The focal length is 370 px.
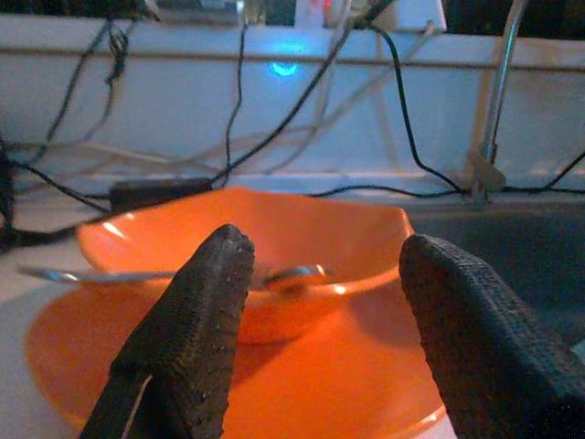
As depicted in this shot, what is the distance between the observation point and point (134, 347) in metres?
0.062

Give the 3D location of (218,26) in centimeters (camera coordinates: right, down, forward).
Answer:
(-10.5, -25.9, 49.1)

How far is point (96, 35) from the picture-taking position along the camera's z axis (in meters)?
0.477

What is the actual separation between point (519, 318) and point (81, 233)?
22.5 cm

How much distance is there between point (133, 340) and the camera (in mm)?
63

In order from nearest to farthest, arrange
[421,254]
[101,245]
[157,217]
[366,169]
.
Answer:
[421,254], [101,245], [157,217], [366,169]

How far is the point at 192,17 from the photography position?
472 millimetres

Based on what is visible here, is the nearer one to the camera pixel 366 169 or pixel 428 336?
pixel 428 336

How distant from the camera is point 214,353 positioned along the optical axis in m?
0.066

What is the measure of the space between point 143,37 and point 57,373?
450 mm

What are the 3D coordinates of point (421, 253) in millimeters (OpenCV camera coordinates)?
(31, 9, 90)

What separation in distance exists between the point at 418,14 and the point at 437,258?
51.9 cm

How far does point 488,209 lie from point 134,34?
55.5 cm

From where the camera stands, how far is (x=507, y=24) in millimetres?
498

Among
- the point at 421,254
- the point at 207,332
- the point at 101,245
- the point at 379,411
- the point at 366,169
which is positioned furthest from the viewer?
the point at 366,169

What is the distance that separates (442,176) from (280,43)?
1.032ft

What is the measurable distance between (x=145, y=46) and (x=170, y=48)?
3.2 centimetres

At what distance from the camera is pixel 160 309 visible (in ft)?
0.224

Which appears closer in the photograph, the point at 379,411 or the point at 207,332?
the point at 207,332

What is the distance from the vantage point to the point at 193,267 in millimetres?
80

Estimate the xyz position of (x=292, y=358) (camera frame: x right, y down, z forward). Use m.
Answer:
(-0.002, 0.080, 0.209)

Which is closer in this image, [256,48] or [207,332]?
[207,332]

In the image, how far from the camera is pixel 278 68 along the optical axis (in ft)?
1.705
